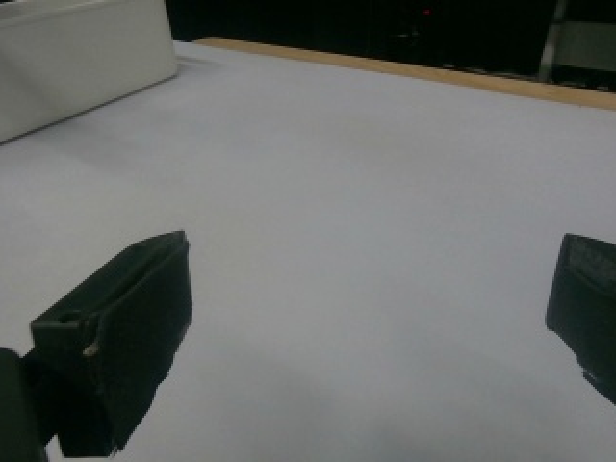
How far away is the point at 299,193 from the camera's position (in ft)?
0.947

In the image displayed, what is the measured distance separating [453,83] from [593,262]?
0.410 meters

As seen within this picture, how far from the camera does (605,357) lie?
0.071 m

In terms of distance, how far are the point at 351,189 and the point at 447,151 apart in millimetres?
89

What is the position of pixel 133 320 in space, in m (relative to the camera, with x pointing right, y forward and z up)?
(-0.028, 0.068, -0.014)

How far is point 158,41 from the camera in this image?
46.9 centimetres

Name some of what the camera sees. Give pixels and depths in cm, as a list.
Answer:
- table (382, 164): 30.7 cm
- bin (43, 66): 39.0 cm

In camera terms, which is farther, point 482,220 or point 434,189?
point 434,189

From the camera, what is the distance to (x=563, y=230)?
0.769ft

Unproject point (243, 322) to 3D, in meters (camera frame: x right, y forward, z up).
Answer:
(-0.031, 0.206, -0.045)

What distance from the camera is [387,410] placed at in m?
0.164

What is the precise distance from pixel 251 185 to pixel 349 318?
0.139 metres

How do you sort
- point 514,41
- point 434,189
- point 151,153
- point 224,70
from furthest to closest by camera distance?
1. point 514,41
2. point 224,70
3. point 151,153
4. point 434,189

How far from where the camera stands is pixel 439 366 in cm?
17.6

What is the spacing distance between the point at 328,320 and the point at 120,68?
1.266 ft

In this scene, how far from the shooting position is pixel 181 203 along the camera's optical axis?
0.292 meters

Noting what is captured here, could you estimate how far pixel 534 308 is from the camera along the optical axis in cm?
19.4
